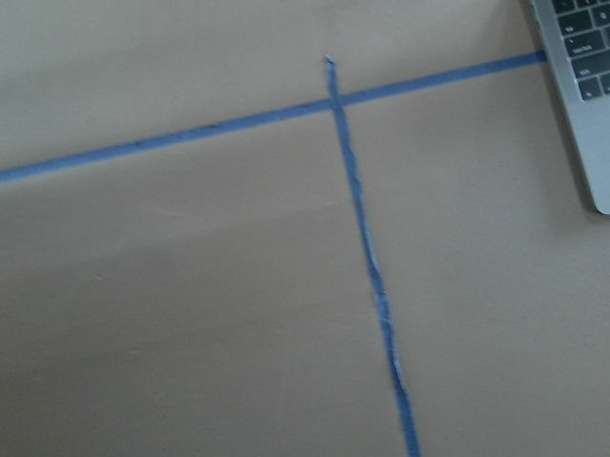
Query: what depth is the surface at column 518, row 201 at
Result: ~0.364 m.
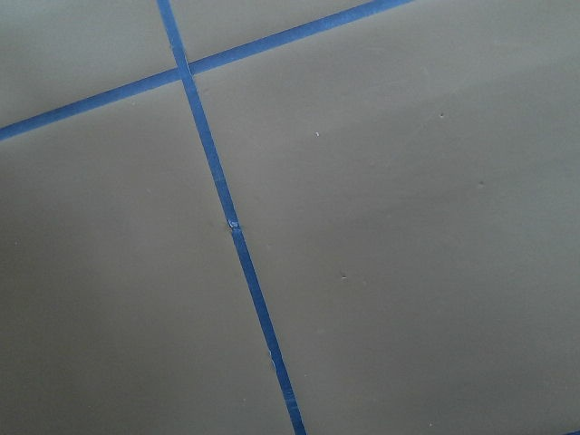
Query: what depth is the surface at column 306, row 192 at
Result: ~0.352 m.
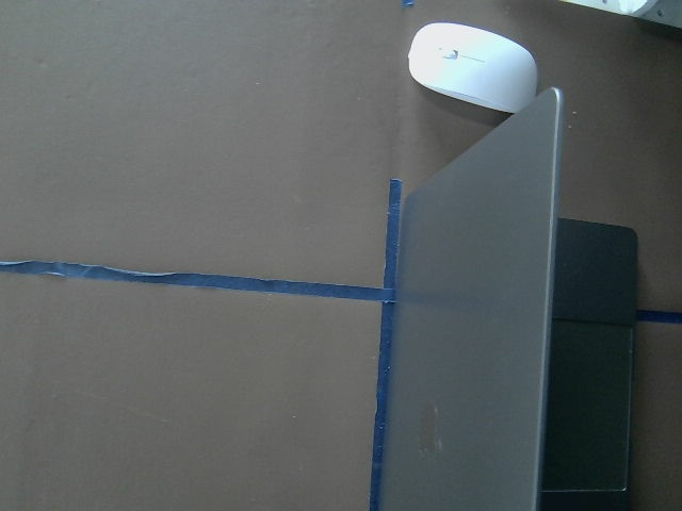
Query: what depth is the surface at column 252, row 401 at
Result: ~0.351 m.
